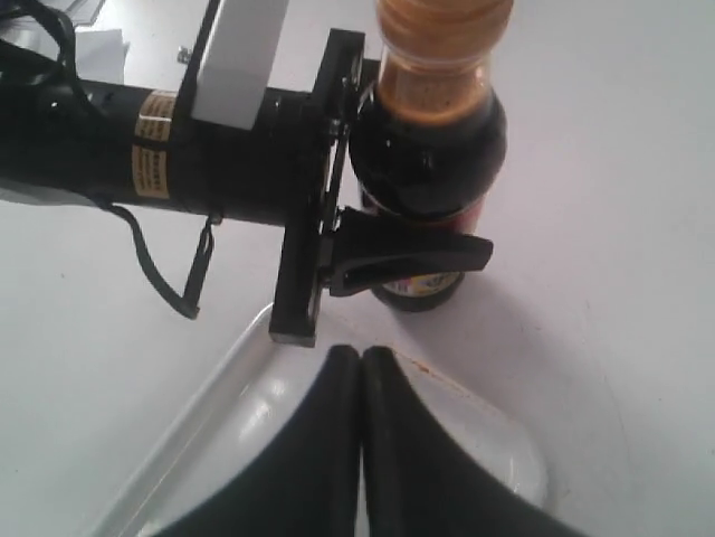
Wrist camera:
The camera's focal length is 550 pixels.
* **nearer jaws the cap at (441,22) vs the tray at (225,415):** the cap
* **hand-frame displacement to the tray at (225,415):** left: 3.0 in; down: 5.5 in; forward: 6.9 in
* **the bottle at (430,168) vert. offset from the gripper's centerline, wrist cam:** up: 1.0 in
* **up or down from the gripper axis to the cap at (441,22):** up
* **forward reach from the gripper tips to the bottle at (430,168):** 4.1 in
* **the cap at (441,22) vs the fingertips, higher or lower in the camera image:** higher
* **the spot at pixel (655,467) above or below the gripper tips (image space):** below
